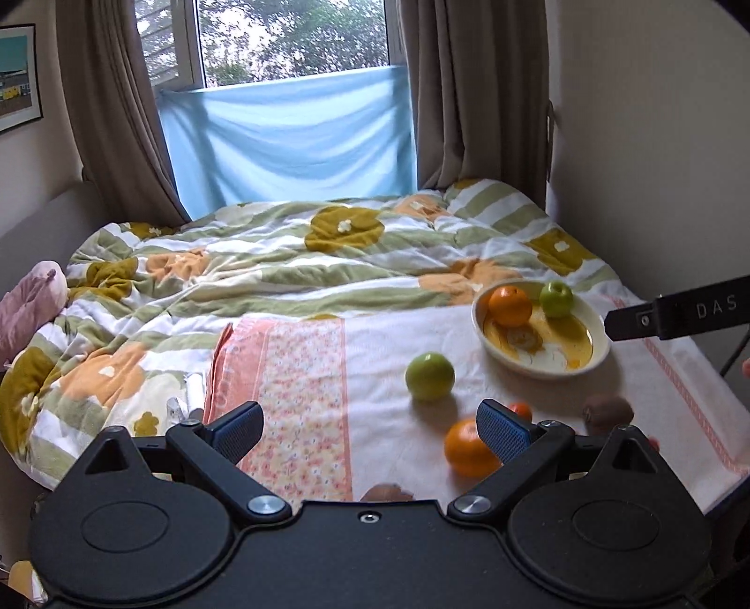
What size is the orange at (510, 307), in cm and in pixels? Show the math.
Actual span ≈ 5.6 cm
Opposite edges: (510, 285), (510, 327)
Span in pixels = 327 − 285 = 42 px
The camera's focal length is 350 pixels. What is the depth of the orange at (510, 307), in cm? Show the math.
Depth = focal length × actual span / span in pixels = 350 × 5.6 / 42 = 46.7 cm
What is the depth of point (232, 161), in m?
1.420
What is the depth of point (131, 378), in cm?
68.1
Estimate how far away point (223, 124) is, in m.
1.308
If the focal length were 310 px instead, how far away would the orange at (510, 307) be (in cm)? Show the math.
Depth = focal length × actual span / span in pixels = 310 × 5.6 / 42 = 41.3 cm
